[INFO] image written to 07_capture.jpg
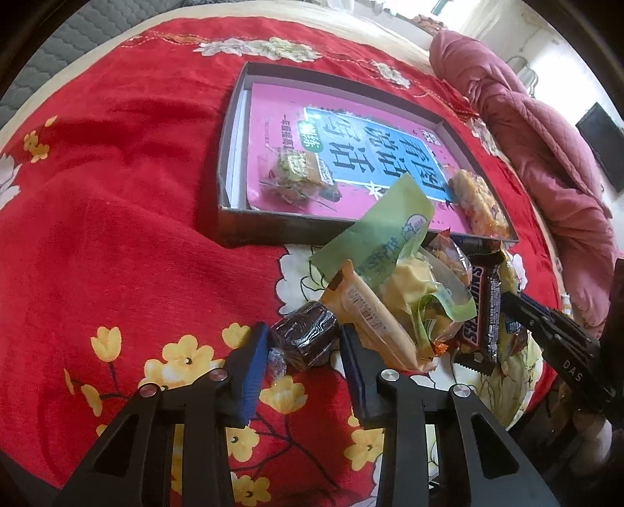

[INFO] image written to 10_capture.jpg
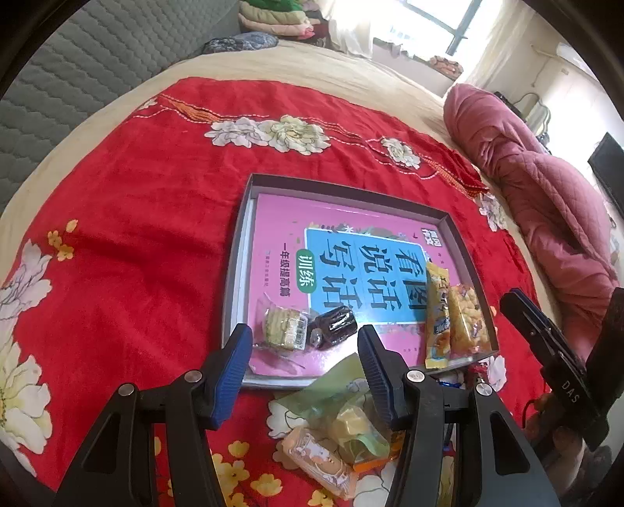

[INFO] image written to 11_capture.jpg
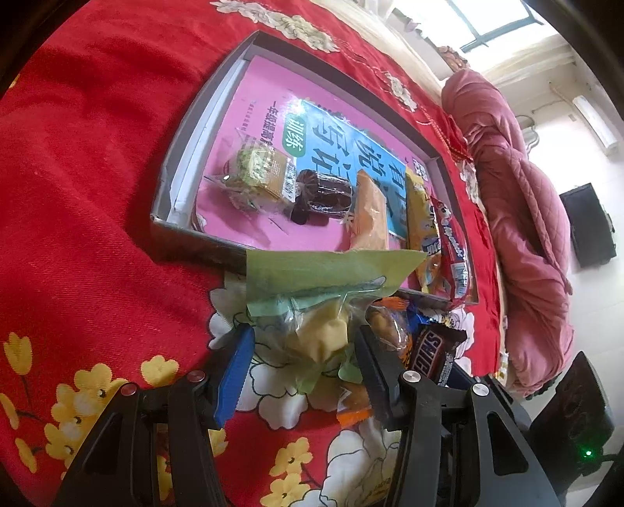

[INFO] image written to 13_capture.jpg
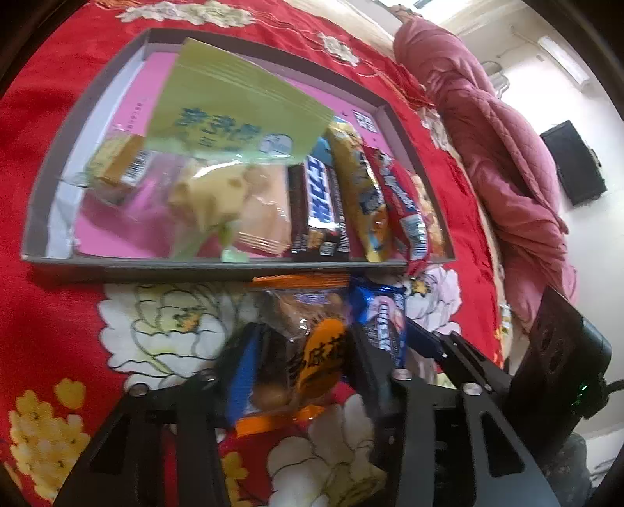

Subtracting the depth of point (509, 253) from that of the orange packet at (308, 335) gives -14.9 in.
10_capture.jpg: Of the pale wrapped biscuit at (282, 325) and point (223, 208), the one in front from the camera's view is the pale wrapped biscuit at (282, 325).
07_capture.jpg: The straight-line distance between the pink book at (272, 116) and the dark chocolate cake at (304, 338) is 7.7 in.
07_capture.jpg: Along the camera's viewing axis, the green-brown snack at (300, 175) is 5.2 in out.
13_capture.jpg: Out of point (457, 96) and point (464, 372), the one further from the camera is point (457, 96).
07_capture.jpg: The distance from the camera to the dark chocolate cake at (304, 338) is 4.2 in.
